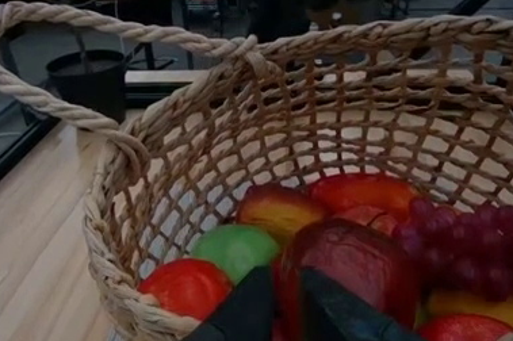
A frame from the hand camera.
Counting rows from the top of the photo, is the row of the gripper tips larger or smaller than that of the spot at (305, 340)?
smaller

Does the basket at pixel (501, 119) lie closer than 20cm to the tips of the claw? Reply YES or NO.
NO

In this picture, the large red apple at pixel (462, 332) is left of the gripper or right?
right

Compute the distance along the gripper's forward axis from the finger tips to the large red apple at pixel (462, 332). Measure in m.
0.093m

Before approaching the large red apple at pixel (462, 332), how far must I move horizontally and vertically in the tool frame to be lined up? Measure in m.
0.097m right / 0.077m down

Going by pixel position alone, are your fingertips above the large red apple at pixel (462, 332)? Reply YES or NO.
YES

